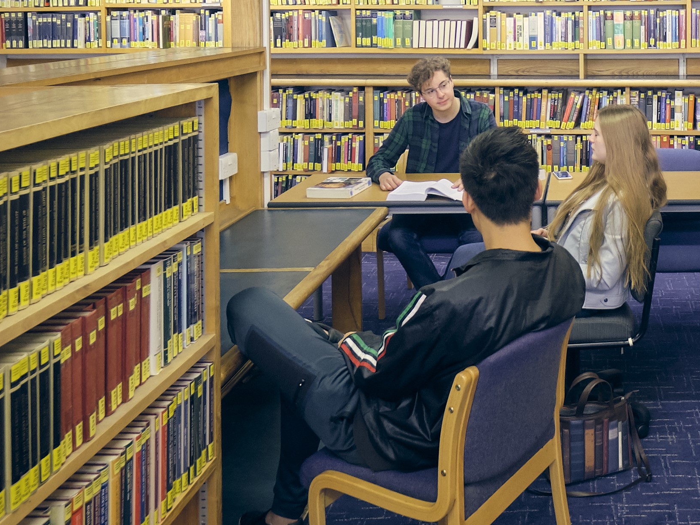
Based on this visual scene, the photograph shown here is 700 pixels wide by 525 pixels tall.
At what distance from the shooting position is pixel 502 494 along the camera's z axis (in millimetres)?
2281

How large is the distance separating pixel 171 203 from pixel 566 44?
15.1ft

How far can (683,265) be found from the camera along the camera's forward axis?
420cm

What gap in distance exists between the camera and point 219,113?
3.42 metres

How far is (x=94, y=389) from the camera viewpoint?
188cm

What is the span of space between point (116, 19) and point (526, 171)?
16.8 ft

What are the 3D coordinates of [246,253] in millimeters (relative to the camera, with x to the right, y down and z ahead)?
(-254, -23, 3374)

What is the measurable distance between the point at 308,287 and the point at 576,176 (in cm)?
251

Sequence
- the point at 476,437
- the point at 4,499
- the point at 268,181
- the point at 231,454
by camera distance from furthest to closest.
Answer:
1. the point at 268,181
2. the point at 231,454
3. the point at 476,437
4. the point at 4,499

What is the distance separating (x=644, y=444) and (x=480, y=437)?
141 cm

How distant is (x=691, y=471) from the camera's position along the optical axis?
3146 mm

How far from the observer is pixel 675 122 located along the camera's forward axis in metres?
6.37

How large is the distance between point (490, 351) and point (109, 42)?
17.8 ft

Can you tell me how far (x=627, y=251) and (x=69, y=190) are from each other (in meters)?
2.04

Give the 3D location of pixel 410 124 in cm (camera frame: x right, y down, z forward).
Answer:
(26, -57, 516)

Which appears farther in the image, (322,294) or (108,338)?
(322,294)

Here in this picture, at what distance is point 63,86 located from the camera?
2.52m

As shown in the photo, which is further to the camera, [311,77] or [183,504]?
[311,77]

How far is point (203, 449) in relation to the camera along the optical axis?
2.35 meters

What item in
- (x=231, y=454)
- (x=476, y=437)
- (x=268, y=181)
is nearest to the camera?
(x=476, y=437)

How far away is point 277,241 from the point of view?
11.6ft

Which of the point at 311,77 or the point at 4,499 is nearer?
the point at 4,499

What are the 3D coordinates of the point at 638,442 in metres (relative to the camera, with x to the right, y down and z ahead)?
(0.74, 0.46, 3.13)
